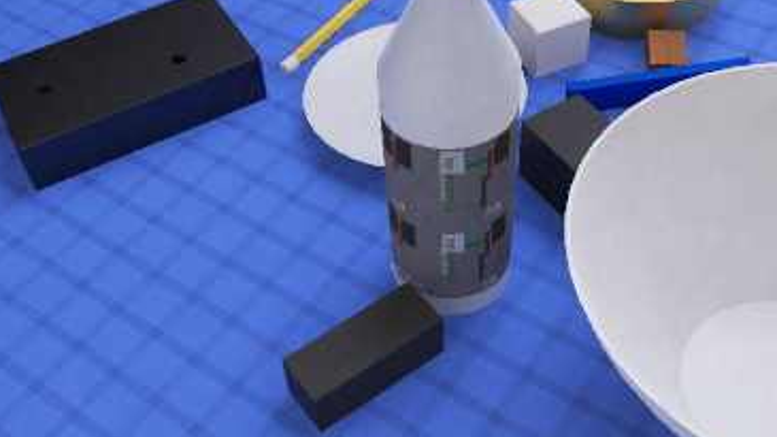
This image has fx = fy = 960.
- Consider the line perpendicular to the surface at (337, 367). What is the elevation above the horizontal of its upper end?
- 90°
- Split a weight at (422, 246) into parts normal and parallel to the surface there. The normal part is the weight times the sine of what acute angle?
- 0°
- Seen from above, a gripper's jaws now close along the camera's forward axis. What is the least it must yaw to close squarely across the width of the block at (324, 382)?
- 36°
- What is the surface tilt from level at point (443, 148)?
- 90°
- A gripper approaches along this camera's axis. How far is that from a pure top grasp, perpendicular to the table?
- 42°
